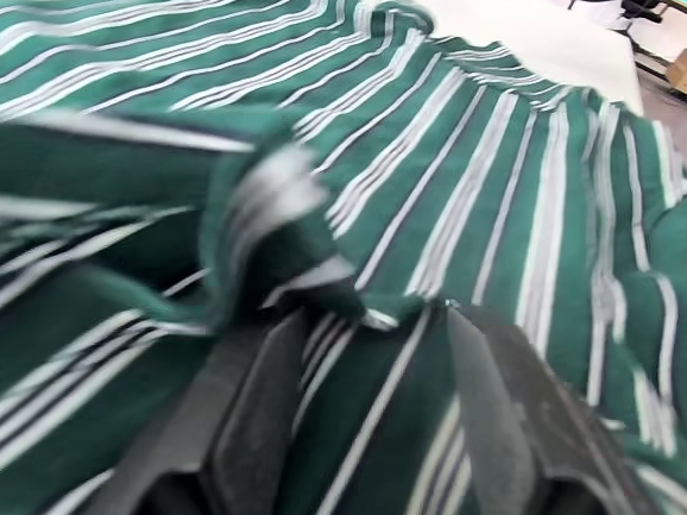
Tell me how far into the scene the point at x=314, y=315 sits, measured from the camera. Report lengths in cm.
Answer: 9 centimeters
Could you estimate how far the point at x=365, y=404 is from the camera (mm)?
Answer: 88 millimeters
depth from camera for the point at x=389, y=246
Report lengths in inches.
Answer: 5 inches
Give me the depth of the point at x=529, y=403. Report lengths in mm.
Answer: 58 millimeters
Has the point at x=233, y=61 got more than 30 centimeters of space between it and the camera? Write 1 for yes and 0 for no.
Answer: 0
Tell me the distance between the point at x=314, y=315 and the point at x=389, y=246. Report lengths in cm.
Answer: 5 centimeters
